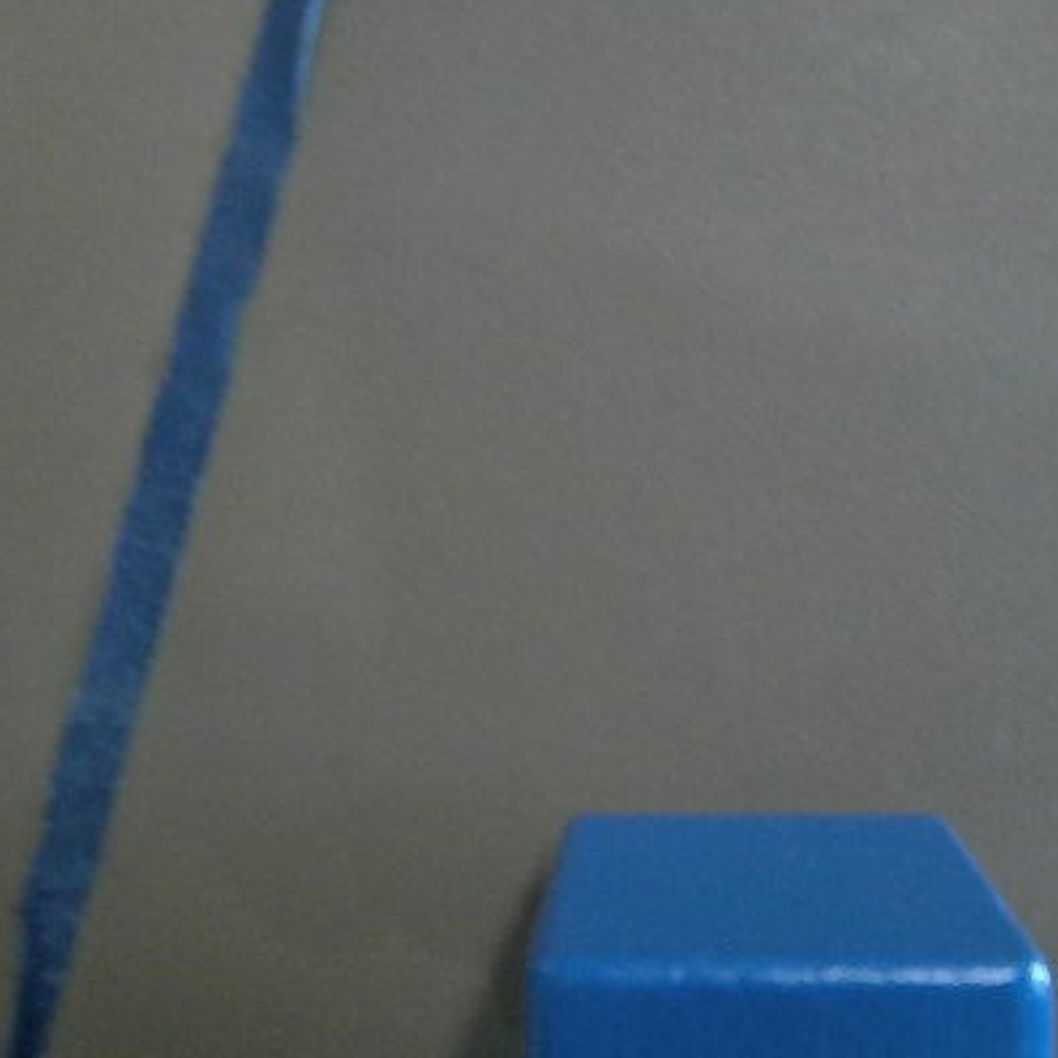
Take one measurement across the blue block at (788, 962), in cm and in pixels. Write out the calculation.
Physical span: about 5.3 cm
Opposite edges: (534, 962), (1043, 962)
Apparent span = 1043 - 534 = 509 px
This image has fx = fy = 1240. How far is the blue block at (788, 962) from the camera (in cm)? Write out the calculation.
Depth = focal length * physical span / apparent span = 1240 * 5.3 / 509 = 12.9 cm
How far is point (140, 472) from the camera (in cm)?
18.1
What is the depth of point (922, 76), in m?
0.182
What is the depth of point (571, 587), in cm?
18.1
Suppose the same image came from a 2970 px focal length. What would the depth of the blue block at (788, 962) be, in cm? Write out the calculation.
Depth = focal length * physical span / apparent span = 2970 * 5.3 / 509 = 30.9 cm
